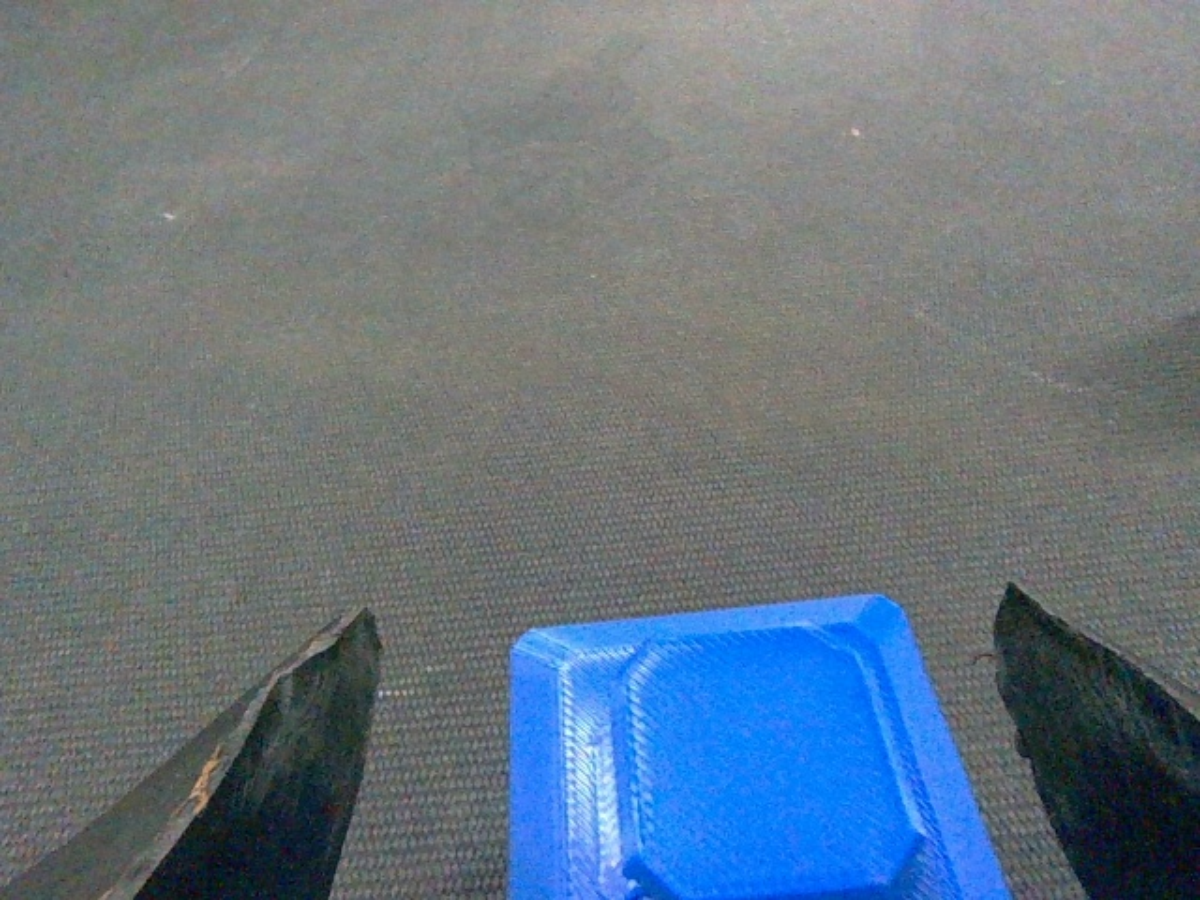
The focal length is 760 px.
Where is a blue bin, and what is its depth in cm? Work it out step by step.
Position in the image: (732, 754)
Edges: (512, 748), (953, 748)
Apparent size = 953 - 512 = 441 px
Actual size: about 4.4 cm
Distance = focal length * actual size / apparent size = 760 * 4.4 / 441 = 7.6 cm
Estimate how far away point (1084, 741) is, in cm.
8.6
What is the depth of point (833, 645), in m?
0.080
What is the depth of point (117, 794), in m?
0.150
